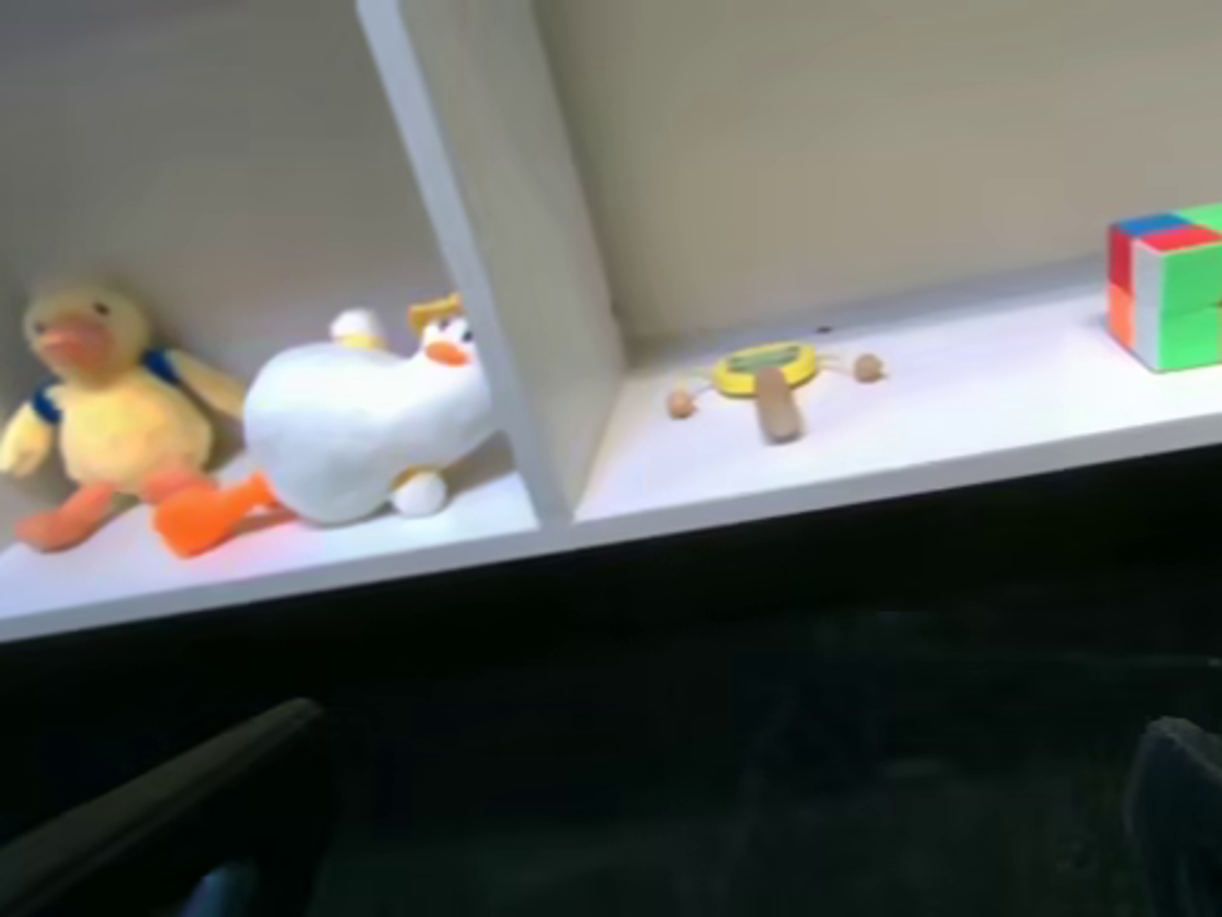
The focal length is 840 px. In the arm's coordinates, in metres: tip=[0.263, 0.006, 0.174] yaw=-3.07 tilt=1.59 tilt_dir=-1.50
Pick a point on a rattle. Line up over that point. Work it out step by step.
Rattle: pixel (770, 383)
Spot straight below the gripper: below the picture
Error right in the picture ≈ -0.004 m
Error up in the picture ≈ 0.274 m
Picture right, in the arm's axes = (cos(yaw), sin(yaw)) = (cos(-3.07), sin(-3.07)) = (-0.997, -0.072)
Picture up, in the arm's axes = (-sin(yaw), cos(yaw)) = (0.072, -0.997)
Move = error right × picture right + error up × picture up = -0.004 × (-0.997, -0.072) + 0.274 × (0.072, -0.997) = (0.024, -0.273) m
Goal = tip + move = (0.263, 0.006) + (0.024, -0.273) = (0.287, -0.267) m
Length of the move = √(0.024² + (-0.273)²) = 0.274 m
Lined up already (within 0.02 m)? 0.274 ≥ 0.02, so no
